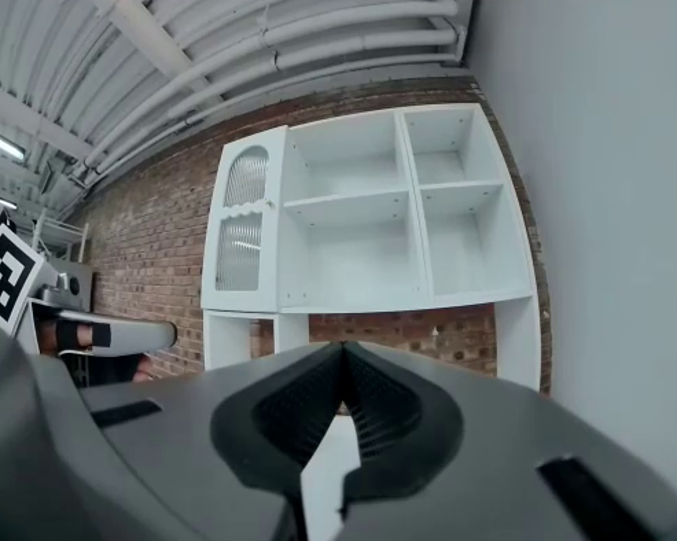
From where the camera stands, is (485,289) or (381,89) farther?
(381,89)

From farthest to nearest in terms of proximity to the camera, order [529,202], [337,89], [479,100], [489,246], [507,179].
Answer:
[337,89]
[479,100]
[529,202]
[489,246]
[507,179]

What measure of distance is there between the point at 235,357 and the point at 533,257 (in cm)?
126.8

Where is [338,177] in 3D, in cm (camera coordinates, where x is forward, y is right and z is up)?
(83.3, -0.2, 39.8)

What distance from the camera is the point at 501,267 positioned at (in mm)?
541

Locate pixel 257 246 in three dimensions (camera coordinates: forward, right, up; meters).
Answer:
(0.607, -0.247, 0.070)

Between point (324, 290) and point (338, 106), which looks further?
point (338, 106)

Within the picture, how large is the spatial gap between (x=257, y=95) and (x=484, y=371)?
1904 mm

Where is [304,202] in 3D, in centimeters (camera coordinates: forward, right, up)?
(59.5, -10.5, 20.3)

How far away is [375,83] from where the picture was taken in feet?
3.128

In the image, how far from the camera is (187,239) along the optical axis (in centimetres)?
110.9

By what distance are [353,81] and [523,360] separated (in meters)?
1.600

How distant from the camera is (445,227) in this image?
0.718 metres

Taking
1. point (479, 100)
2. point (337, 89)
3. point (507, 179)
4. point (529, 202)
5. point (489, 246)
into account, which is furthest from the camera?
point (337, 89)

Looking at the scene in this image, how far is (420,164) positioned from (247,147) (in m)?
0.700

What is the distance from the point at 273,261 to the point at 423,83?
4.330ft

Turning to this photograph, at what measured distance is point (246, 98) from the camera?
1.002 m

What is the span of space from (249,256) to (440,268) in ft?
2.149

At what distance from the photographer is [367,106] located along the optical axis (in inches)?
37.04

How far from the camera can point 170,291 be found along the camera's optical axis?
109.6 cm

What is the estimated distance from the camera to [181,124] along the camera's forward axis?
3.705ft

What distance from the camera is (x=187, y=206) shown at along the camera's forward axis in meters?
1.152

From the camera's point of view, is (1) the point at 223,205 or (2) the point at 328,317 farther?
(2) the point at 328,317
